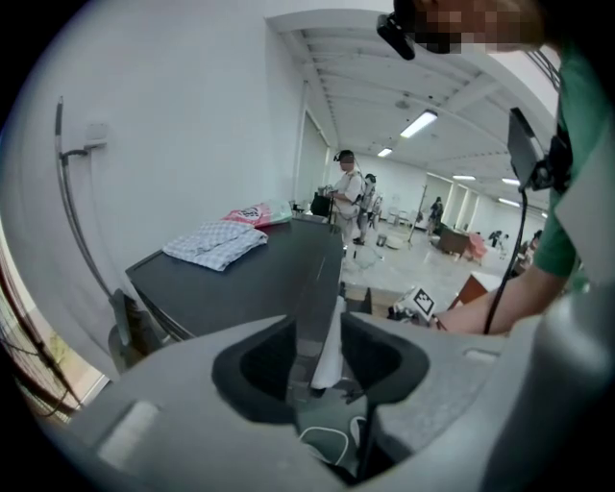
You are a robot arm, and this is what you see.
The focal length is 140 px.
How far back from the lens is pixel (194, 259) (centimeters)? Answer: Roughly 28.5cm from the viewpoint.
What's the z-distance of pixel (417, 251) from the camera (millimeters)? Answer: 3335mm, roughly.
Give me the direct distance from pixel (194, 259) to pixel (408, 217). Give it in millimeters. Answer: Just about 5607mm.
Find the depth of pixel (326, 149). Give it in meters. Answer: I'd say 4.127m.
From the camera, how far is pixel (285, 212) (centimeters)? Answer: I'd say 56.9cm.
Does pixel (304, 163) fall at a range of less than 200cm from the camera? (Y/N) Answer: N.
